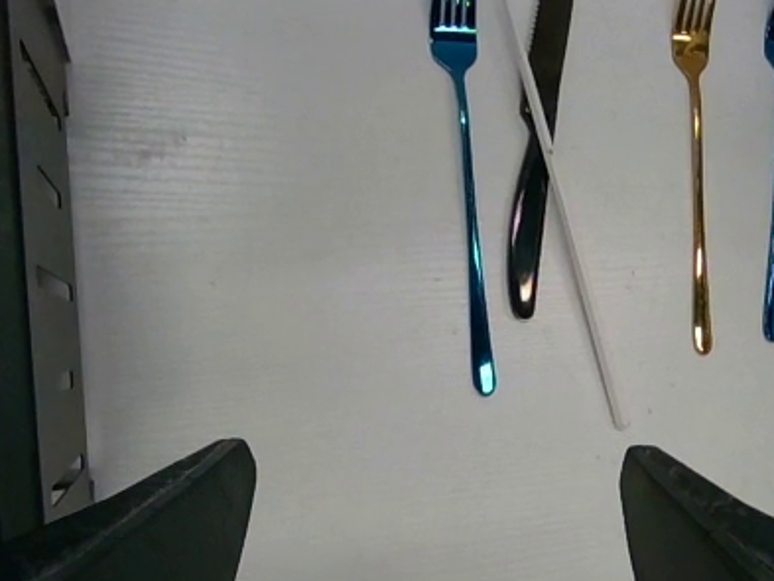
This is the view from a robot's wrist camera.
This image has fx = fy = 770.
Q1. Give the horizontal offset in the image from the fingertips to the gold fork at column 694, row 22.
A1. It comes to 127 millimeters right.

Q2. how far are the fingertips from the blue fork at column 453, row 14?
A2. roughly 282 millimeters

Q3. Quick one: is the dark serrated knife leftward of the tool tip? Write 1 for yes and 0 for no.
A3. 0

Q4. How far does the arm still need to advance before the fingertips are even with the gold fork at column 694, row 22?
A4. 325 millimeters or so.

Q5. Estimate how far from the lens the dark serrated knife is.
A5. Its depth is about 382 millimeters.

